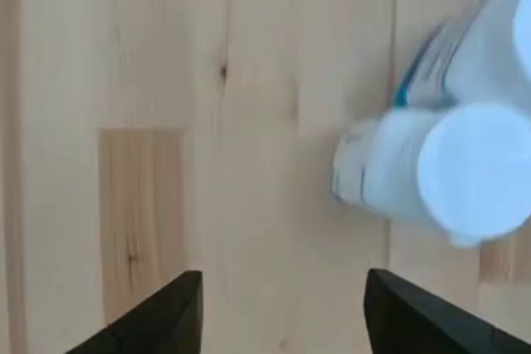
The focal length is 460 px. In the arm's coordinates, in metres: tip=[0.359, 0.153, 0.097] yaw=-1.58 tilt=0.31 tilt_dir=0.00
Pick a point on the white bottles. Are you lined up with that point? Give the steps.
White bottles: pixel (456, 172)
Going straight down, the gripper lands at: (267, 244)
Gap right in the image ≈ 0.048 m
Gap up in the image ≈ 0.029 m
Image right, in the arm's axes = (cos(yaw), sin(yaw)) = (cos(-1.58), sin(-1.58)) = (-0.009, -1.000)
Image up, in the arm's axes = (-sin(yaw), cos(yaw)) = (1.000, -0.009)
Move = gap right · image right + gap up · image up = 0.048 · (-0.009, -1.000) + 0.029 · (1.000, -0.009) = (0.029, -0.048) m
Goal = tip + move = (0.359, 0.153) + (0.029, -0.048) = (0.388, 0.105) m
Length of the move = √(0.029² + (-0.048)²) = 0.056 m
Lined up (within 0.02 m)? 0.056 ≥ 0.02, so no
